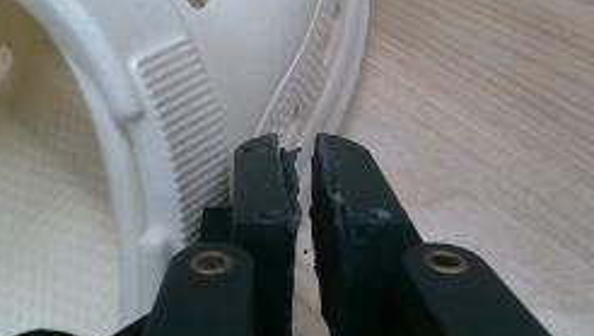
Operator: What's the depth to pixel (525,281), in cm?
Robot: 15.5cm
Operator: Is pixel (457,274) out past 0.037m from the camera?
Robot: yes
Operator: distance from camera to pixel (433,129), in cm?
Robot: 17.1cm
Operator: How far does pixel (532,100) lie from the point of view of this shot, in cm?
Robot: 17.3cm
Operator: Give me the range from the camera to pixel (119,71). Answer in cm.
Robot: 7.6cm
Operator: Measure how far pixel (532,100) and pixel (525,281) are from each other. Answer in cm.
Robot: 5.8cm
